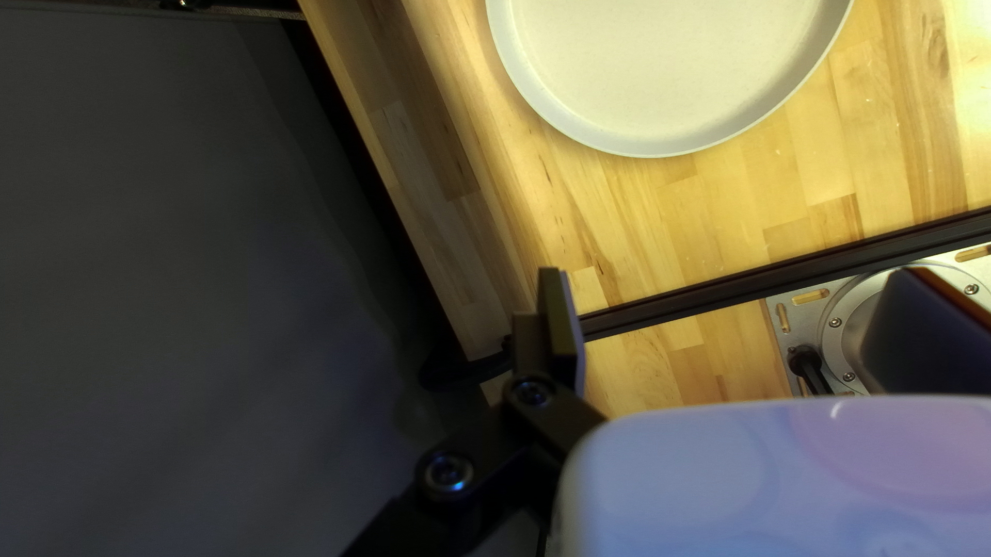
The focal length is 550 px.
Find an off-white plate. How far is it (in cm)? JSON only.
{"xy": [652, 76], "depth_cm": 41.7}
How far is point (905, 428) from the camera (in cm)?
7.4
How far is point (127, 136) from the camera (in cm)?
39.5
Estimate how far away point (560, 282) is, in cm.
13.1
